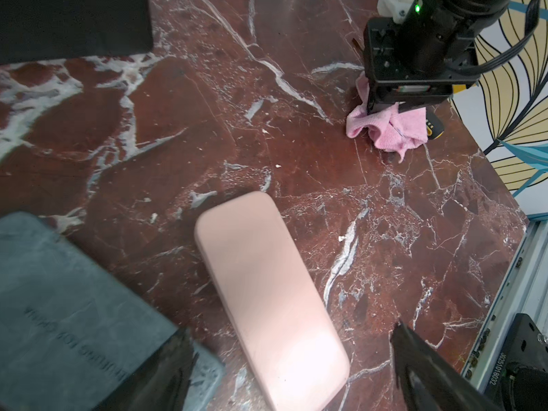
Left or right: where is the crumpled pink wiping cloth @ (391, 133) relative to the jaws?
right
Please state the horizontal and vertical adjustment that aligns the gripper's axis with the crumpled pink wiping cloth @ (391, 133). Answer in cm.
12.6 right and 3.0 up
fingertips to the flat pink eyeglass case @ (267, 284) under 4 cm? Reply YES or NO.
NO
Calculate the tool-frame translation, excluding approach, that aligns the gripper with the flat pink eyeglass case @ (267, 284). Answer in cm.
2.0 left and 4.7 down
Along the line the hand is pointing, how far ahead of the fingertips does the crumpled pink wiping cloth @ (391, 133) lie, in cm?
23.9
